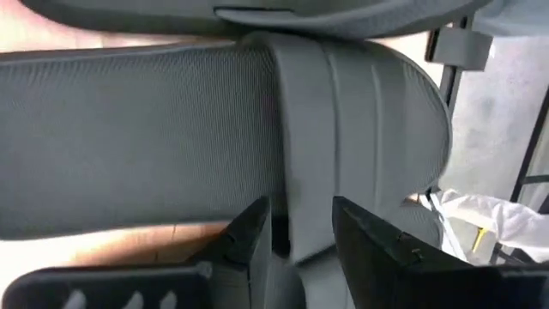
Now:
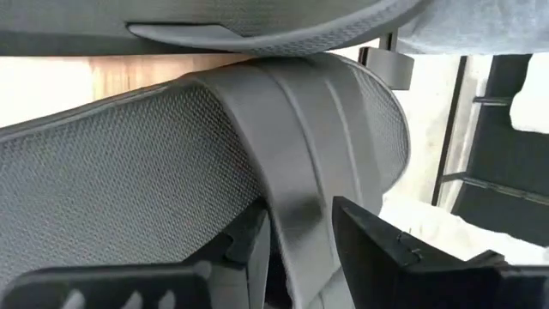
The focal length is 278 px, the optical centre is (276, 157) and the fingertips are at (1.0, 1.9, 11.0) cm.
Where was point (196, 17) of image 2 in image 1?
[272, 3]
